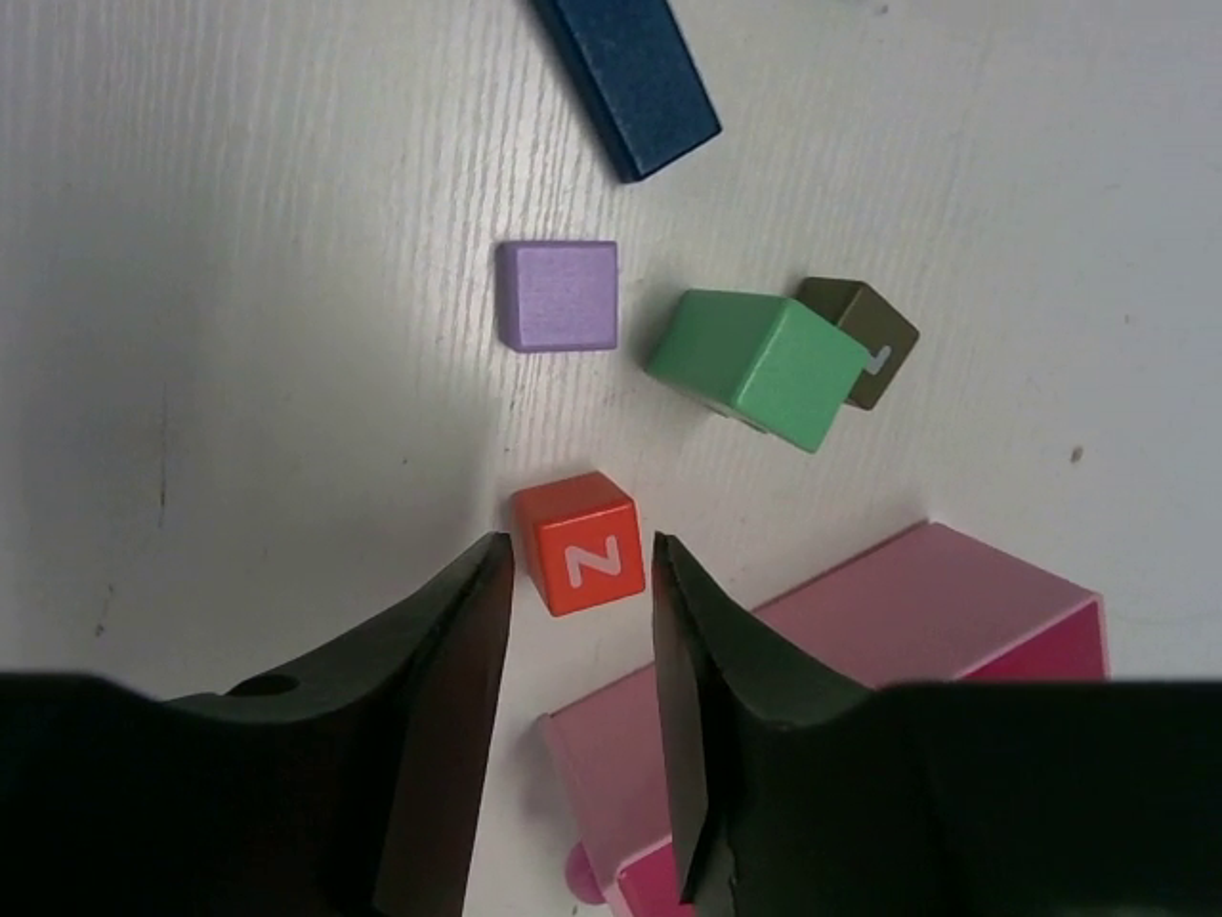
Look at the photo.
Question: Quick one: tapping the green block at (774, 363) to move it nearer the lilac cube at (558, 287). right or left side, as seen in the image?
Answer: right

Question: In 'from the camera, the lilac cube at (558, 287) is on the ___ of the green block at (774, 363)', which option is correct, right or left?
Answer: left

